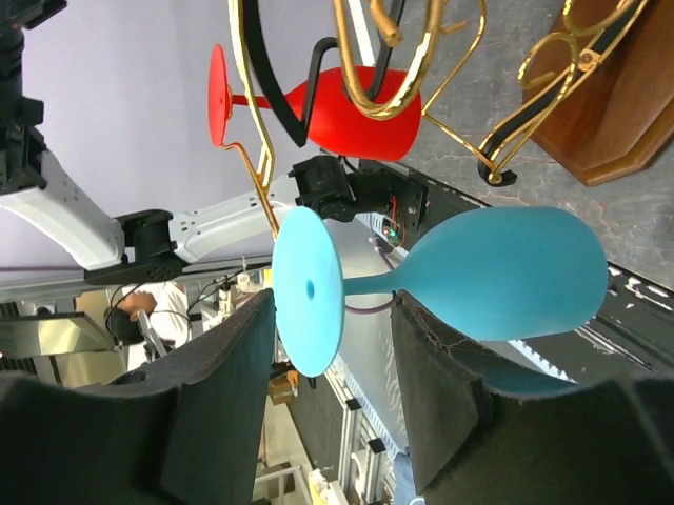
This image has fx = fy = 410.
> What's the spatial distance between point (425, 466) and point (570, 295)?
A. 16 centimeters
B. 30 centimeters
A
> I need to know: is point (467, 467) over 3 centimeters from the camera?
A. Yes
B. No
A
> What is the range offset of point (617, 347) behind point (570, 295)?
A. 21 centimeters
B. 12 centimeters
B
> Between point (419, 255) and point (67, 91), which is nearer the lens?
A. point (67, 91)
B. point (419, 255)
B
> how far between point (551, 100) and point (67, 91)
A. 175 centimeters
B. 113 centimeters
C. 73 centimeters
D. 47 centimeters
C
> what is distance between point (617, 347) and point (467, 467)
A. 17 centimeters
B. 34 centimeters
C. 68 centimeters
B
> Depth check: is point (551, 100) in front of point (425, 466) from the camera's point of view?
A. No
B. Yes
A
